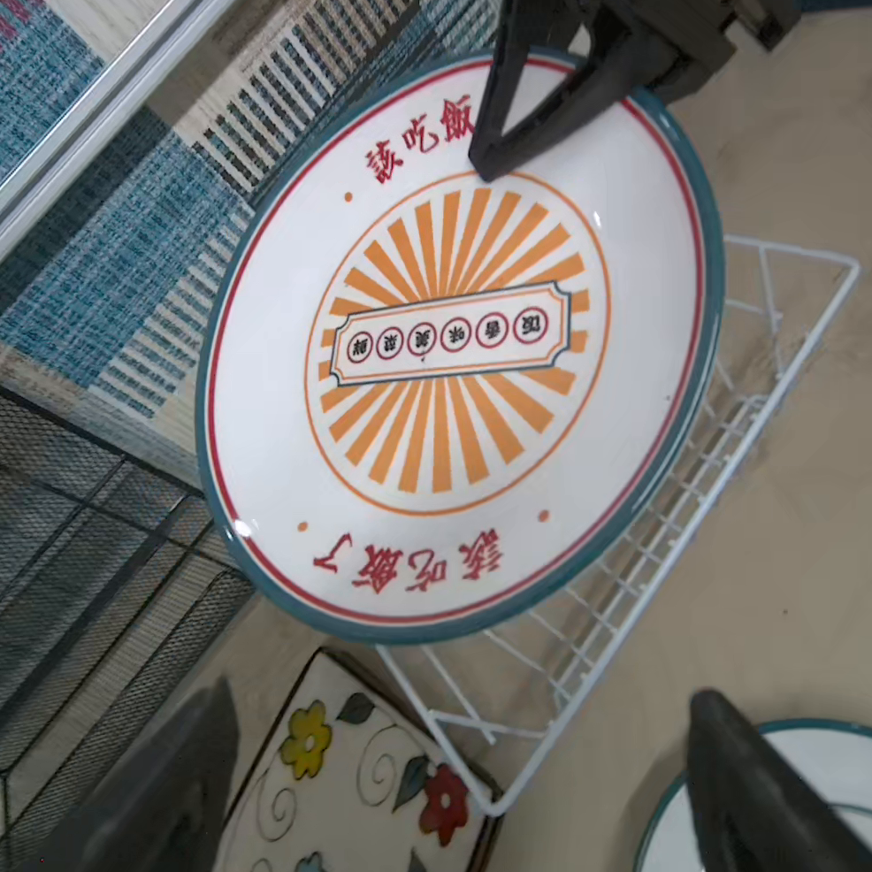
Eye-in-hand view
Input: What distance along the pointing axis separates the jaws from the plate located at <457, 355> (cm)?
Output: 12.6 cm
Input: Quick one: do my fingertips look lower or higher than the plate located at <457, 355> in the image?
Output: lower
